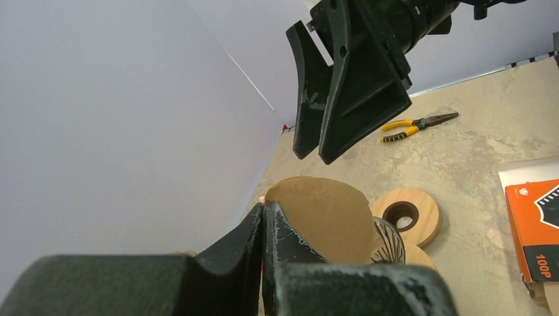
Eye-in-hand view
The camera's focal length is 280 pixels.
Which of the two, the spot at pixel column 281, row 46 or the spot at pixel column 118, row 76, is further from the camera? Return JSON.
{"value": "spot at pixel column 281, row 46"}
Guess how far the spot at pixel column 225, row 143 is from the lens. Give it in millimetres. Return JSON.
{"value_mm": 830}
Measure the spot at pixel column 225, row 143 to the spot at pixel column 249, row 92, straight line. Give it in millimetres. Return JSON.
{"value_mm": 216}
